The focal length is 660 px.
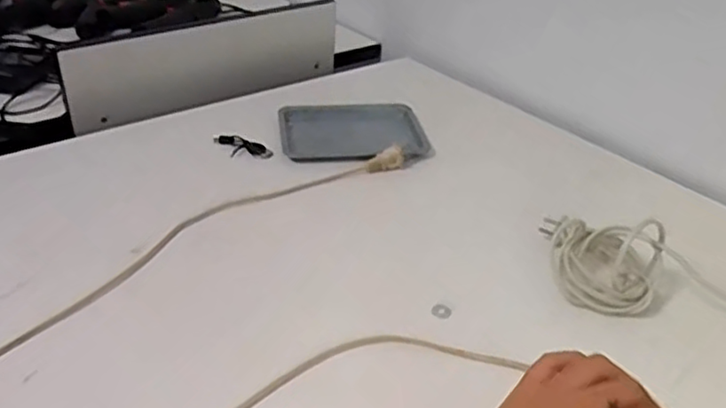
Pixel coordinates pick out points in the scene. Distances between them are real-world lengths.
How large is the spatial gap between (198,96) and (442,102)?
1.052ft

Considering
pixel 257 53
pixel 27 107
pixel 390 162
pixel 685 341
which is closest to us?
pixel 685 341

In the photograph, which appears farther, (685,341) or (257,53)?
(257,53)

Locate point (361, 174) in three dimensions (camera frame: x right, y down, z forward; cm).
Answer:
(-0.1, -3.1, 70.2)

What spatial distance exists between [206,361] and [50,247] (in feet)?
0.806

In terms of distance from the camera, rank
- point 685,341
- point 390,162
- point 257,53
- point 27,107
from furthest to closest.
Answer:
point 257,53, point 27,107, point 390,162, point 685,341

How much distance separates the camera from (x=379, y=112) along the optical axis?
829 mm

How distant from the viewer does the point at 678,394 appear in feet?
1.618

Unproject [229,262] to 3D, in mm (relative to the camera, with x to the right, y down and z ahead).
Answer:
(-130, 56, 643)

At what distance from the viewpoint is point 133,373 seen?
0.620 m

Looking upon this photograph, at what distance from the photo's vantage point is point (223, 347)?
26.57 inches

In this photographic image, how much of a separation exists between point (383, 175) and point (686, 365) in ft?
1.121

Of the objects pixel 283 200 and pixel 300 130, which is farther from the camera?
pixel 300 130

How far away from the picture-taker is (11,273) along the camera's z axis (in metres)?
0.739

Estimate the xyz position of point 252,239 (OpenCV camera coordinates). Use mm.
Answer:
(-108, 35, 648)

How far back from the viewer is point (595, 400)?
33.2cm

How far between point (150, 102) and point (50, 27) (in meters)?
0.313

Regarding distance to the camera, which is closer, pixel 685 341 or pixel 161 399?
pixel 685 341

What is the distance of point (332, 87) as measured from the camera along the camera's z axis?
90.0 centimetres

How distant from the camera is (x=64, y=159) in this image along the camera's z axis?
29.17 inches

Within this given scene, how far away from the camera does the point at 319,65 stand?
985 mm

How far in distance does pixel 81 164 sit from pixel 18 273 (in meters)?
0.141

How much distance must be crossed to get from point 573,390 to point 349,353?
0.193 meters
